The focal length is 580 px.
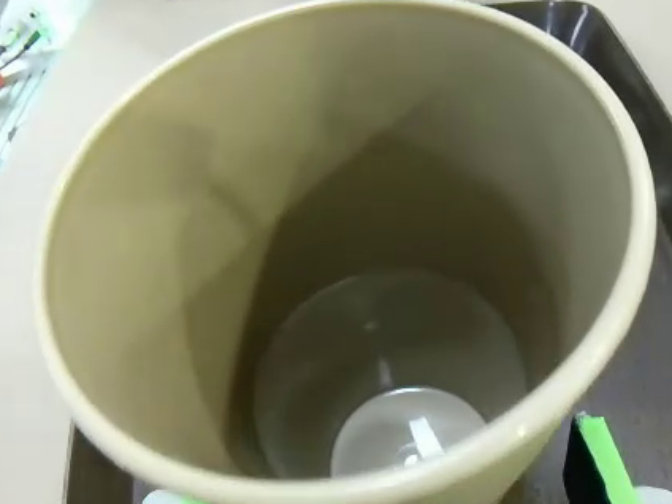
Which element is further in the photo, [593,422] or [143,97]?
[593,422]

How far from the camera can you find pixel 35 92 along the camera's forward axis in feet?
2.41

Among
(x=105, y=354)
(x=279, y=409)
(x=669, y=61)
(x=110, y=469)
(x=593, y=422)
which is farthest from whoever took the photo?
(x=669, y=61)

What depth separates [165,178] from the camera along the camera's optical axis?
10.2cm

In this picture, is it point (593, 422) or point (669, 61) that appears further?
point (669, 61)

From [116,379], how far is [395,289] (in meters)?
0.09

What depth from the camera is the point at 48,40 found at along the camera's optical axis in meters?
0.77

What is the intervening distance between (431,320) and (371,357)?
0.02m

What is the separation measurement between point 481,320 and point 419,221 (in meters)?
0.04

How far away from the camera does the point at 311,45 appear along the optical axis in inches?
3.93

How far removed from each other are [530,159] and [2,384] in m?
0.29

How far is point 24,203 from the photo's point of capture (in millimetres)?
356

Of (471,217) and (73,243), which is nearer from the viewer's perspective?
(73,243)

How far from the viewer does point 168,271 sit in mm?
108

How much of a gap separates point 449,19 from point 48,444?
0.849 ft

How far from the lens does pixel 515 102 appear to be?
91 millimetres

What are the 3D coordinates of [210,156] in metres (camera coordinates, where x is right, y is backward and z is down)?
(-0.024, -0.108, -0.018)

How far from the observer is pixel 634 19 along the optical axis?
33.7 cm

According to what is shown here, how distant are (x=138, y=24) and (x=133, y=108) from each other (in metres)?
0.44

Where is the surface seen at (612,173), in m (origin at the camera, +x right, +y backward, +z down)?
(0.037, -0.071, -0.011)

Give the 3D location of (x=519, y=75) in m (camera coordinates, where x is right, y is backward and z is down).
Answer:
(0.029, -0.086, -0.028)

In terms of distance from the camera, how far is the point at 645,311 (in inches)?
8.46

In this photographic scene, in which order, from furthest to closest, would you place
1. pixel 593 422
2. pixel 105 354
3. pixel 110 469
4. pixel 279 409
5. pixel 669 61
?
1. pixel 669 61
2. pixel 110 469
3. pixel 279 409
4. pixel 593 422
5. pixel 105 354
